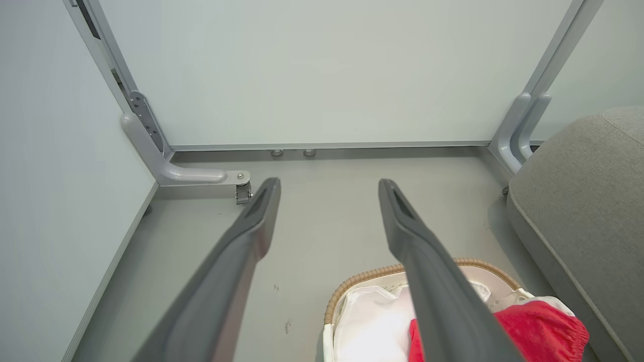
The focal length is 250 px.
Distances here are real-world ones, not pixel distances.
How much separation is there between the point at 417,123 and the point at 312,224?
423mm

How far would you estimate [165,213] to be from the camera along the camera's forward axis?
658mm

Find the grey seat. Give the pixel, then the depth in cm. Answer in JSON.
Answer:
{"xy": [578, 200], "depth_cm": 40.1}

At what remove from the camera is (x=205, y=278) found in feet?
0.226

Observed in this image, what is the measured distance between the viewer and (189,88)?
0.601m

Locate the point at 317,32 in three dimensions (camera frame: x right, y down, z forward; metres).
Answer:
(-0.011, -0.347, 0.527)

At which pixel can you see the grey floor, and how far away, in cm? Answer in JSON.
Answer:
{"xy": [322, 231], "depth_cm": 63.1}

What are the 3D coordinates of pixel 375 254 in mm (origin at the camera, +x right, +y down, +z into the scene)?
(126, 151, 587)

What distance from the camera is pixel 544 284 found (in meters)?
0.524

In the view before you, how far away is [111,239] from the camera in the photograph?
1.483ft

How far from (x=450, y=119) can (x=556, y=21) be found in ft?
1.012

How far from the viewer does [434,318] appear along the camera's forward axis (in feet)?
0.219

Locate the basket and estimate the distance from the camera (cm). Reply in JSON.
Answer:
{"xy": [362, 278], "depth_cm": 37.8}

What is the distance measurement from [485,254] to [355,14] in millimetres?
626

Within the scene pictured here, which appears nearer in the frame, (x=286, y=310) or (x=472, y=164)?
(x=286, y=310)

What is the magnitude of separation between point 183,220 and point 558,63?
3.485ft

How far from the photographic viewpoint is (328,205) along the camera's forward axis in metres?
0.691

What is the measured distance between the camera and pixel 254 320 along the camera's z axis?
0.481 m

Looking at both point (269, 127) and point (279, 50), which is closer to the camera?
point (279, 50)

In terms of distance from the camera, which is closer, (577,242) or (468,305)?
(468,305)
